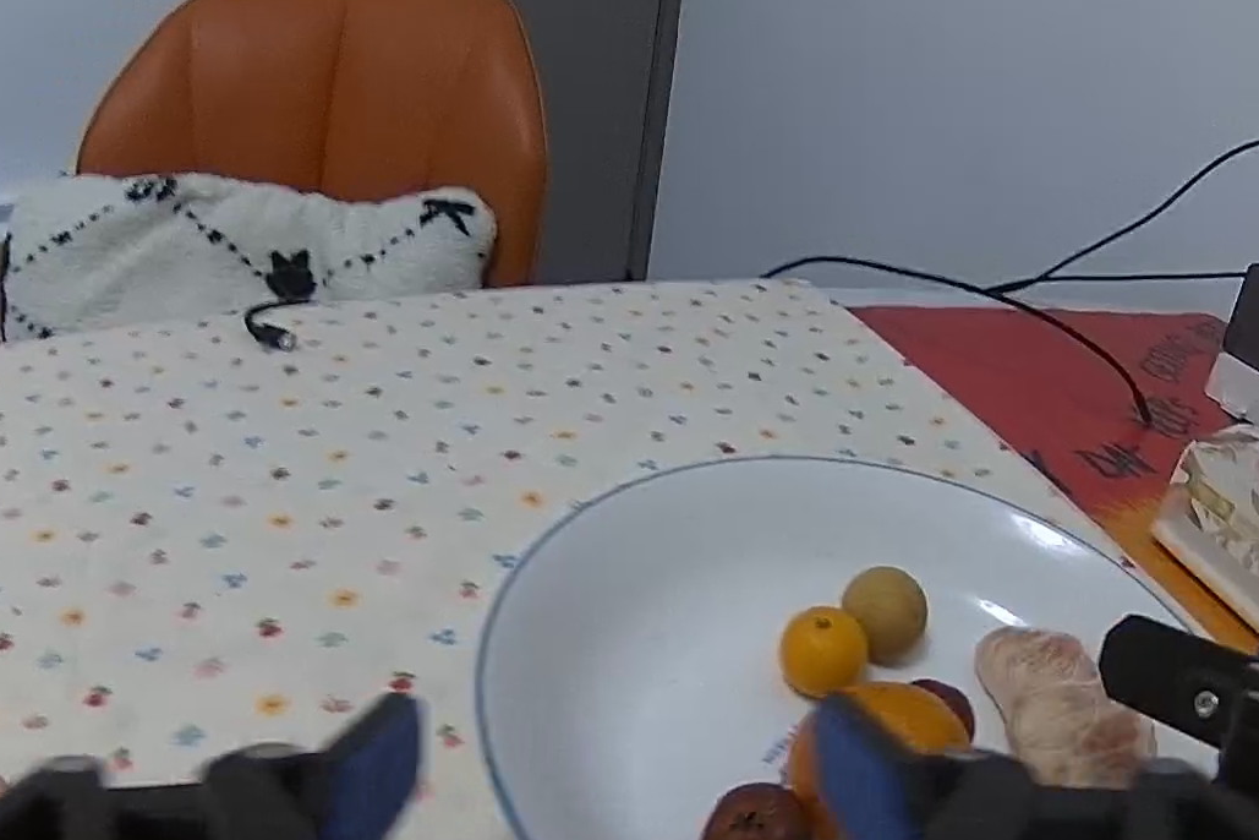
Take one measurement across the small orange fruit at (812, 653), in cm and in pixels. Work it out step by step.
Real size ≈ 2.4 cm
Endpoints: (781, 666), (864, 633)
Apparent size = √((864 − 781)² + (666 − 633)²) = 89 px
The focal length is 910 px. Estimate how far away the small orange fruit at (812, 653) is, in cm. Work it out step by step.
Depth = focal length × real size ÷ apparent size = 910 × 2.4 ÷ 89 = 24.5 cm
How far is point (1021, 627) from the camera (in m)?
0.253
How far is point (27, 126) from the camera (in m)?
1.226
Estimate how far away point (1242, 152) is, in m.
0.653
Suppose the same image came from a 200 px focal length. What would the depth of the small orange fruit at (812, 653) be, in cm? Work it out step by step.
Depth = focal length × real size ÷ apparent size = 200 × 2.4 ÷ 89 = 5.4 cm
